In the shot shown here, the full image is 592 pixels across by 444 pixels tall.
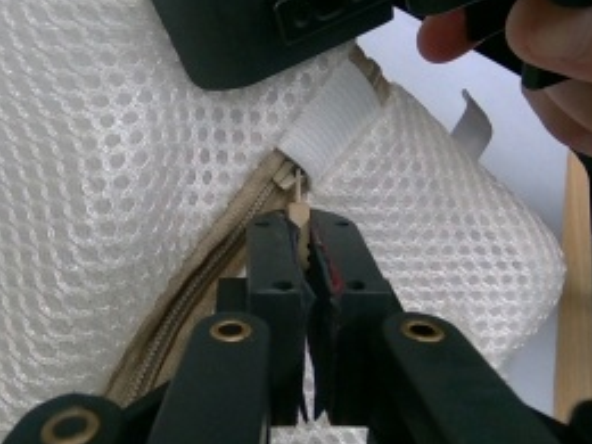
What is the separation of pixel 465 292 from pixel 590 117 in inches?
2.36

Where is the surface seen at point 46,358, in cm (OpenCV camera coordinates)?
(-5.8, 3.2, 10.9)

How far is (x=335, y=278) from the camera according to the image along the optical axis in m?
0.083

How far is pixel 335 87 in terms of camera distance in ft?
0.468

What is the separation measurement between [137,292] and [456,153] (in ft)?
0.357

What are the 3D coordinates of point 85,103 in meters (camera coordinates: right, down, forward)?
(-0.053, -0.030, 0.118)

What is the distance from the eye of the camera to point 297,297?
0.078 m

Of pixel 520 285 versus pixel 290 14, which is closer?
pixel 290 14

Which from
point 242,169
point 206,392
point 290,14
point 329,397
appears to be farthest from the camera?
point 242,169

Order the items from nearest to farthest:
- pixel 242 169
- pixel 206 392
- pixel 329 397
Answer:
pixel 206 392, pixel 329 397, pixel 242 169

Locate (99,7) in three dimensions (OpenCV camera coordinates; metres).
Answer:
(-0.048, -0.052, 0.115)

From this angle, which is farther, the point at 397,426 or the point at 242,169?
the point at 242,169

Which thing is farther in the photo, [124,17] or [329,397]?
[124,17]

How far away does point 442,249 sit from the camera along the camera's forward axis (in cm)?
15.9

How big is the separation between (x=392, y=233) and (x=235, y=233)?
0.176 ft

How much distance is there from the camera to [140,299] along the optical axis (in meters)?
0.114

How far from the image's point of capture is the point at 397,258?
0.511 ft

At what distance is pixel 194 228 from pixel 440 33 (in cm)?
9.6

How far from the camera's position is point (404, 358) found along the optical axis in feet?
0.219

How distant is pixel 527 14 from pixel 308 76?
53mm

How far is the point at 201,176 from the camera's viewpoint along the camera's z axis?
0.431ft

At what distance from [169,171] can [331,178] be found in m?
0.048

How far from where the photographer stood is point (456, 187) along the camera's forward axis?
0.531 ft
